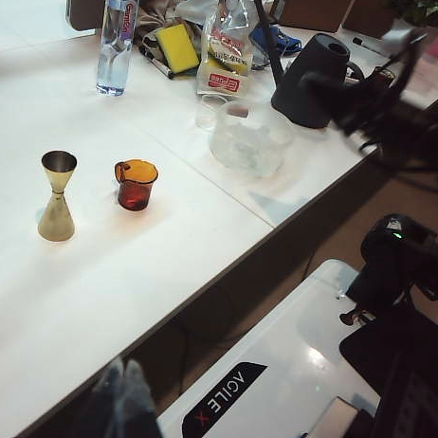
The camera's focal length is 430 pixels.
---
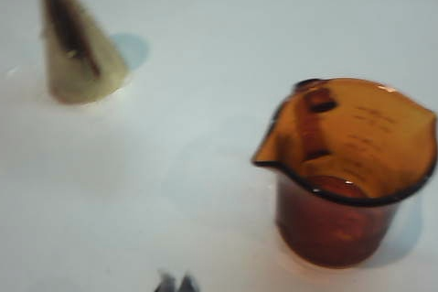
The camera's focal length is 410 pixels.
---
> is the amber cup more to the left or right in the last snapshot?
Right.
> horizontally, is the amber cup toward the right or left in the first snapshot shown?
Left.
